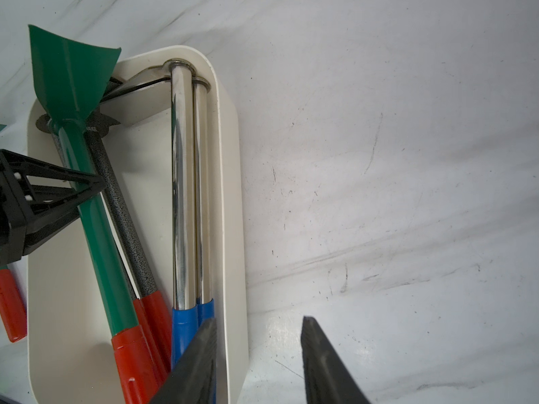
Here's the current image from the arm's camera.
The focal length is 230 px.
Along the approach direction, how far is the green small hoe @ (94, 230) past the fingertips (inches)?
4.8
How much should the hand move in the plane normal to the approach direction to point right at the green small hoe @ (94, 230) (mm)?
163 to the left, then 35 down
